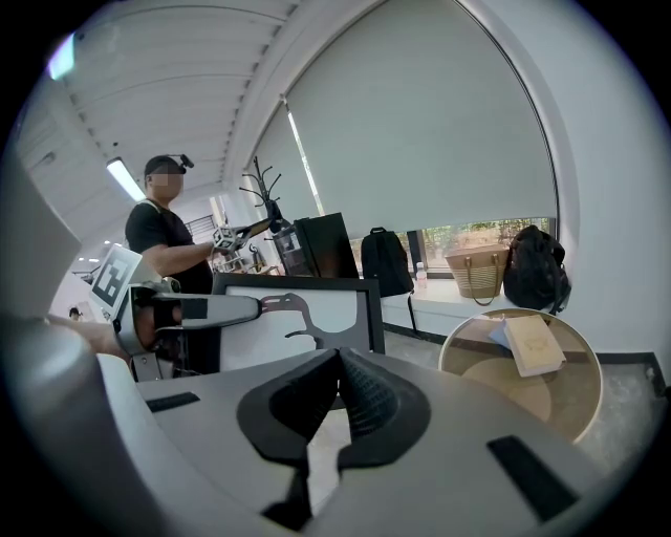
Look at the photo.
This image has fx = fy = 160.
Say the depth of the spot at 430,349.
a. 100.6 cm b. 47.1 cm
a
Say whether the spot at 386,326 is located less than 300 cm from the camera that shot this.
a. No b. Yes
b
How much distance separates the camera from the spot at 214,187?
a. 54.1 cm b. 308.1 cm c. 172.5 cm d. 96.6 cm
b
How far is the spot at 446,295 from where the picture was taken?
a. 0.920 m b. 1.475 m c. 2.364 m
a
